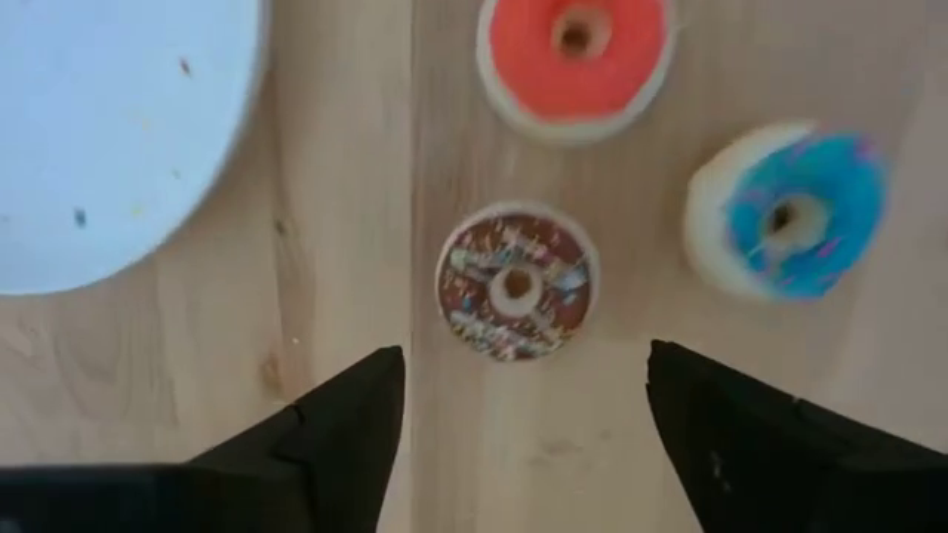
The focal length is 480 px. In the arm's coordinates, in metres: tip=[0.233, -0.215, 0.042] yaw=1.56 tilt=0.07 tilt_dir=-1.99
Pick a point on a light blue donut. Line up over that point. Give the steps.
Light blue donut: at (827, 169)
Where the gripper would land: (520, 285)
Gap right in the image: about 0.078 m
Gap up in the image: about 0.039 m
Image right, in the arm's axes = (cos(yaw), sin(yaw)) = (cos(1.56), sin(1.56)) = (0.011, 1.000)
Image up, in the arm's axes = (-sin(yaw), cos(yaw)) = (-1.000, 0.011)
Move = gap right * image right + gap up * image up = 0.078 * (0.011, 1.000) + 0.039 * (-1.000, 0.011) = (-0.038, 0.078) m
New position = tip + move = (0.233, -0.215) + (-0.038, 0.078) = (0.195, -0.137) m
Length of the move = sqrt((-0.038)^2 + 0.078^2) = 0.087 m
Lined up before moving (within 0.02 m)? 0.087 >= 0.02, so no
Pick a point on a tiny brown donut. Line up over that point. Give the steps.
Tiny brown donut: at (519, 264)
Where the gripper would land: (520, 285)
Gap right in the image: about -0.001 m
Gap up in the image: about 0.008 m
Image right, in the arm's axes = (cos(yaw), sin(yaw)) = (cos(1.56), sin(1.56)) = (0.011, 1.000)
Image up, in the arm's axes = (-sin(yaw), cos(yaw)) = (-1.000, 0.011)
Move = gap right * image right + gap up * image up = -0.001 * (0.011, 1.000) + 0.008 * (-1.000, 0.011) = (-0.008, -0.001) m
New position = tip + move = (0.233, -0.215) + (-0.008, -0.001) = (0.225, -0.216) m
Length of the move = sqrt((-0.008)^2 + (-0.001)^2) = 0.008 m
Lined up before moving (within 0.02 m)? 0.008 < 0.02, so yes
